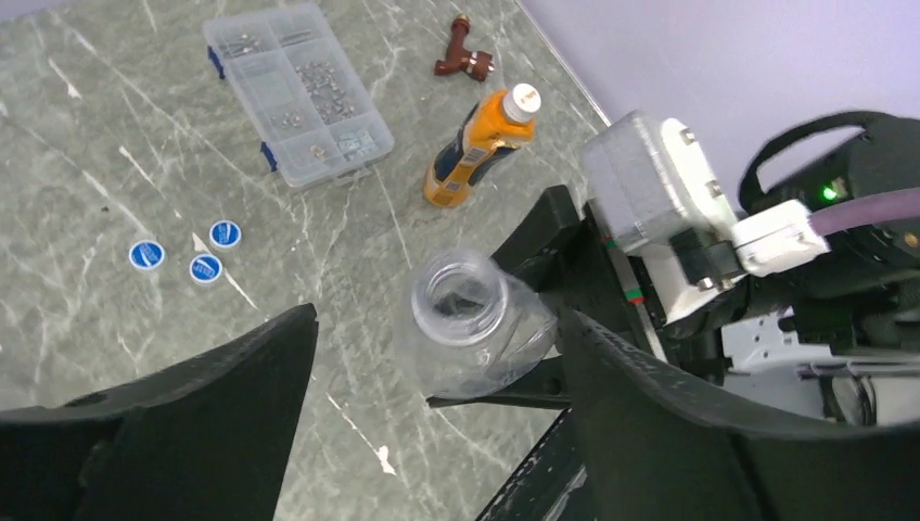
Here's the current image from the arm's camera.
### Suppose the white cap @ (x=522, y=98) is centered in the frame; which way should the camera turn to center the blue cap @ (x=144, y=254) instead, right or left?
left

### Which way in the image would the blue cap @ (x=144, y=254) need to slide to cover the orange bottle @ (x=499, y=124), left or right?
right

